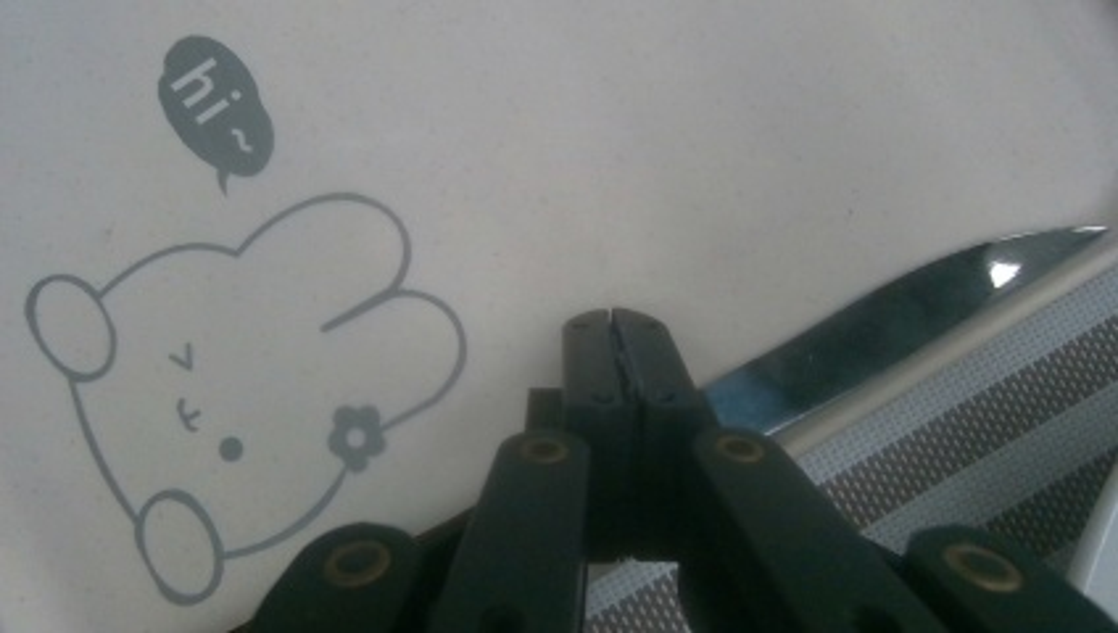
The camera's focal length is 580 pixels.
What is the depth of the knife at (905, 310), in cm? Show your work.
Actual span ~ 1.4 cm
Edges: (890, 284), (925, 346)
Apparent span = sqrt((925 - 890)**2 + (346 - 284)**2) = 71 px
Depth = focal length * actual span / apparent span = 580 * 1.4 / 71 = 11.4 cm
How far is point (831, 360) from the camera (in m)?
0.117
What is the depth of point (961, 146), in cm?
12.4
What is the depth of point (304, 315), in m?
0.116
